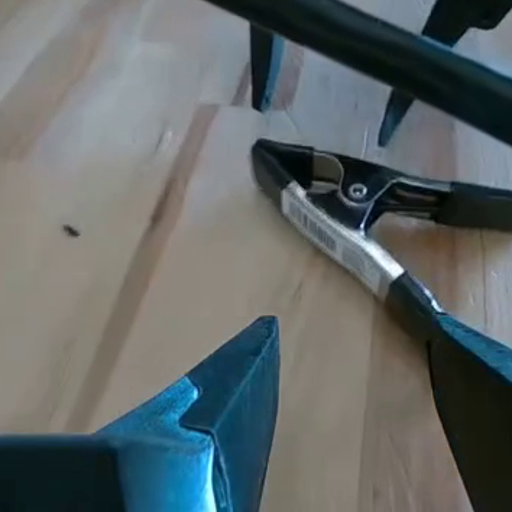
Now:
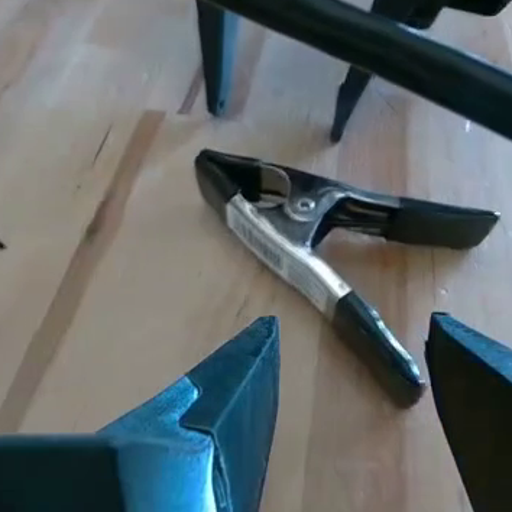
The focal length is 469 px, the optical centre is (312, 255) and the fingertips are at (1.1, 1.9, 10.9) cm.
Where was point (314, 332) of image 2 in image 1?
[368, 313]
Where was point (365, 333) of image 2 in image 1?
[418, 313]
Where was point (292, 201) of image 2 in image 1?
[345, 187]
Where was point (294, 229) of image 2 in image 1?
[347, 214]
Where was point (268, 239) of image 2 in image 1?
[322, 223]
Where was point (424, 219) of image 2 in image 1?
[474, 202]
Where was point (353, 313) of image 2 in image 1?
[406, 294]
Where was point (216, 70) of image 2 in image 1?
[266, 65]
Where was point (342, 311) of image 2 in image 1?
[395, 292]
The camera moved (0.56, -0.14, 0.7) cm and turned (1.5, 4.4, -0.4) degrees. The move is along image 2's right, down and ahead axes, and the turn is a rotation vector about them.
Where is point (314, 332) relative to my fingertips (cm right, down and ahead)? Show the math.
In image 1: (368, 313)
Lens distortion: small
Corrected for the turn = (368, 313) rotated by (-1.5, -4.4, 0.4) degrees = (331, 325)
Parallax in x = 331 - 314 = 17 px
Pixels from centre = 331 - 312 = 19 px
Depth = (focal length * move right - pixels from centre * move ahead) / parallax = (469 * 0.56 - 19 * 0.7) / 17 = (262.64 - 13.3) / 17 = 249.34 / 17 = 14.7 cm
Right of the camera = (x - centre x) * depth / focal length = (314 - 312) * 14.7 / 469 = 0.1 cm
Down from the camera = (y - centre y) * depth / focal length = (332 - 255) * 14.7 / 469 = 2.4 cm
Offset = (right, down, depth) - fingertips = (0.1, 2.4, 14.7) - (1.1, 1.9, 10.9) = (-1.0, 0.5, 3.8) cm
Would closing now pinch that exact spot? no
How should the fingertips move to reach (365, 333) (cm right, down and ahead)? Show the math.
In image 1: (418, 313)
Lens distortion: small
Corrected for the turn = (418, 313) rotated by (-1.5, -4.4, 0.4) degrees = (381, 325)
Parallax in x = 381 - 365 = 16 px
Pixels from centre = 381 - 312 = 69 px
Depth = (focal length * move right - pixels from centre * move ahead) / parallax = (469 * 0.56 - 69 * 0.7) / 16 = (262.64 - 48.3) / 16 = 214.34 / 16 = 13.4 cm
Right of the camera = (x - centre x) * depth / focal length = (365 - 312) * 13.4 / 469 = 1.5 cm
Down from the camera = (y - centre y) * depth / focal length = (333 - 255) * 13.4 / 469 = 2.2 cm
Offset = (right, down, depth) - fingertips = (1.5, 2.2, 13.4) - (1.1, 1.9, 10.9) = (0.4, 0.3, 2.5) cm
Would closing now pinch that exact spot? no
